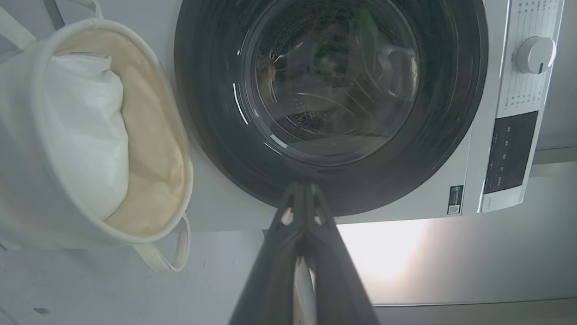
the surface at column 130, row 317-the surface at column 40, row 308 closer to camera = the surface at column 40, row 308
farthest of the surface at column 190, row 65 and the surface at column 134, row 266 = the surface at column 134, row 266
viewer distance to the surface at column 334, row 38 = 44 cm
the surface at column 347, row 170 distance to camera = 48 cm
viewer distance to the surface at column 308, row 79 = 48 cm
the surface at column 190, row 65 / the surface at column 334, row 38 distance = 24 cm
